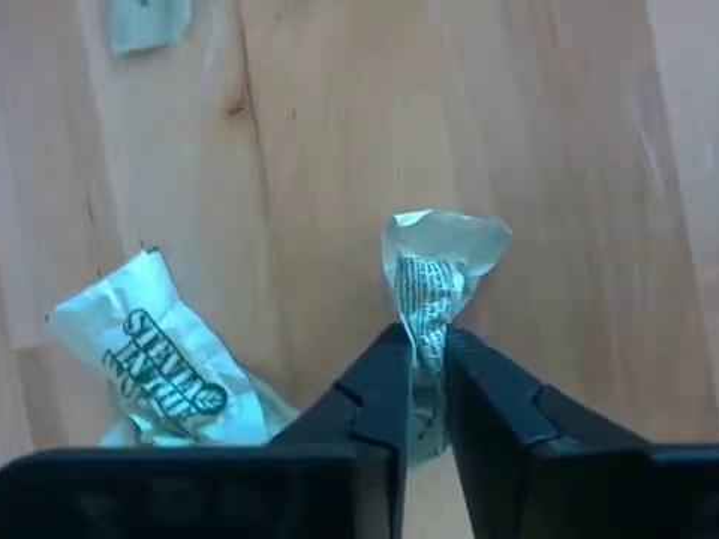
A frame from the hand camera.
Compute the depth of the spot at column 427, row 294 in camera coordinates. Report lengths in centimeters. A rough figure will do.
Relative to the camera, the spot at column 427, row 294 sits at a depth of 10 cm.
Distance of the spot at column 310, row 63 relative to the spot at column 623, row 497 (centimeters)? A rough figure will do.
The spot at column 623, row 497 and the spot at column 310, row 63 are 11 cm apart.
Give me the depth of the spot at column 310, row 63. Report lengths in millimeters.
The spot at column 310, row 63 has a depth from the camera of 114 mm.
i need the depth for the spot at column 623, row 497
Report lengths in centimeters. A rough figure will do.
The distance from the camera to the spot at column 623, row 497 is 4 cm.
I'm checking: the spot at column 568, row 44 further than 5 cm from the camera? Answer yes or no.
Yes
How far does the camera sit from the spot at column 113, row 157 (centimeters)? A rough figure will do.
The estimated depth of the spot at column 113, row 157 from the camera is 13 cm.
